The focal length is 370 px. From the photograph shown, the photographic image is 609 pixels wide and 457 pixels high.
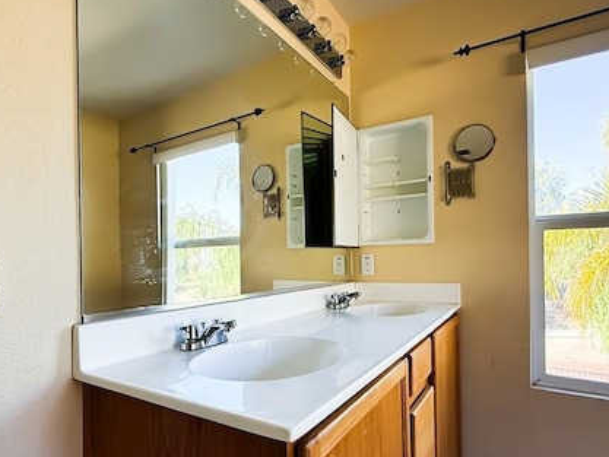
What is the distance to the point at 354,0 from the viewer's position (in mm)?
2103

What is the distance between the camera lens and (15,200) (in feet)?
2.39

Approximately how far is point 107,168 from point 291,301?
917 mm

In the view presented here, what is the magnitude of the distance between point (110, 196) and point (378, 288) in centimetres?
154

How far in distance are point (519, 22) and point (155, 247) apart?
193 centimetres

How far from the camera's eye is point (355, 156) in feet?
7.18

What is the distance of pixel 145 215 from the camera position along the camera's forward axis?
1038 millimetres

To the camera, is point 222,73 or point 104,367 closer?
point 104,367

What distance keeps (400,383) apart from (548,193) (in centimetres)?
128

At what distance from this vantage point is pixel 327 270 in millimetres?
1960

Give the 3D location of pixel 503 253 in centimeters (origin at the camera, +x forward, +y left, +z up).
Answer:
(179, -94, -13)

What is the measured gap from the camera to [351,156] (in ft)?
6.96

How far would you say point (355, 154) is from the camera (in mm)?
2189

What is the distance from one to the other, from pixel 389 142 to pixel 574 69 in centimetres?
86

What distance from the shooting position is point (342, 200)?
198cm

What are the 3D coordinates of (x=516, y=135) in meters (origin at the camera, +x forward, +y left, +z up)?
(1.81, -0.98, 0.42)

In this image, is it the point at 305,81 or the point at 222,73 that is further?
the point at 305,81

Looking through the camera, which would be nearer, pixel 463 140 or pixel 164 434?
pixel 164 434

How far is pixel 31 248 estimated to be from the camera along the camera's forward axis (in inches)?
29.3

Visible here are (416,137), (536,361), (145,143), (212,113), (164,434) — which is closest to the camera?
(164,434)

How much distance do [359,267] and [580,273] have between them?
1024mm

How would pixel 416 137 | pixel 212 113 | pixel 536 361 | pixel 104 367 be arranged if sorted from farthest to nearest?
pixel 416 137 > pixel 536 361 > pixel 212 113 > pixel 104 367

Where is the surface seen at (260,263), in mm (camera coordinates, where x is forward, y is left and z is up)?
(1498, 187, -154)
